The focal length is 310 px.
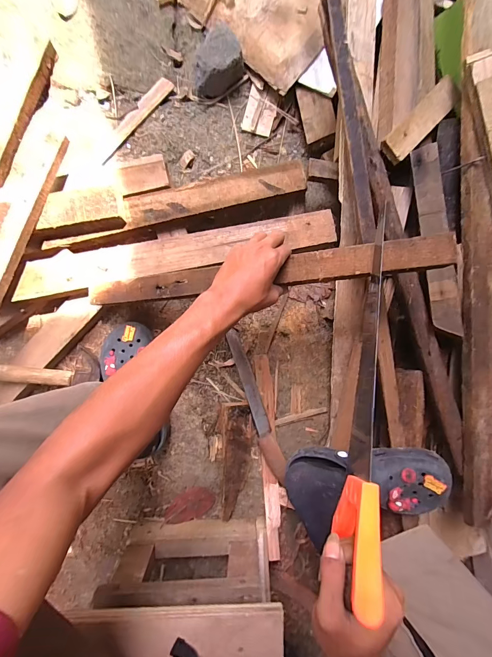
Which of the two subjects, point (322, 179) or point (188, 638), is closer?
point (188, 638)

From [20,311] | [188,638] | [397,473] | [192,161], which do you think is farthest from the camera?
[192,161]

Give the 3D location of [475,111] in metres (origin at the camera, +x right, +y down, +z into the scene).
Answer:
(0.352, -0.333, 0.483)

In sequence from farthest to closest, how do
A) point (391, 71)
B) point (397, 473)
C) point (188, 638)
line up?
1. point (391, 71)
2. point (397, 473)
3. point (188, 638)

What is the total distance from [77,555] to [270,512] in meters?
0.393

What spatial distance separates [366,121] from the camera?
0.519 m

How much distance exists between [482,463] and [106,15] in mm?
1141

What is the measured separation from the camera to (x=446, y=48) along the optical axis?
0.603m

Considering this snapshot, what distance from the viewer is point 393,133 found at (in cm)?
50.6

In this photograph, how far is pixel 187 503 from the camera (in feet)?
2.074

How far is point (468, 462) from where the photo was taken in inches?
20.19

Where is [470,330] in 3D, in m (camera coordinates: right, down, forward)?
(0.358, 0.003, 0.502)

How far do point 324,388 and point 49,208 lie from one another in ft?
2.047

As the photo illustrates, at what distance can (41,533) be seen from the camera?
0.693ft

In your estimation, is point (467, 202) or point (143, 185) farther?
point (143, 185)

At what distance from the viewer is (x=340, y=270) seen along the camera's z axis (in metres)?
0.413

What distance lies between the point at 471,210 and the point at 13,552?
2.193 ft

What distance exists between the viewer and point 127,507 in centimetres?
64.1

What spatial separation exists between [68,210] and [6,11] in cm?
52.0

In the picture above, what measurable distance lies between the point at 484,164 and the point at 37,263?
0.766 meters

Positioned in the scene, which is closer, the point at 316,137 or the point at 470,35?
the point at 470,35

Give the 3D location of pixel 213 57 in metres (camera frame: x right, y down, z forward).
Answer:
(-0.064, -0.525, 0.610)

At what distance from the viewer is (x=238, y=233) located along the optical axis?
1.935 ft
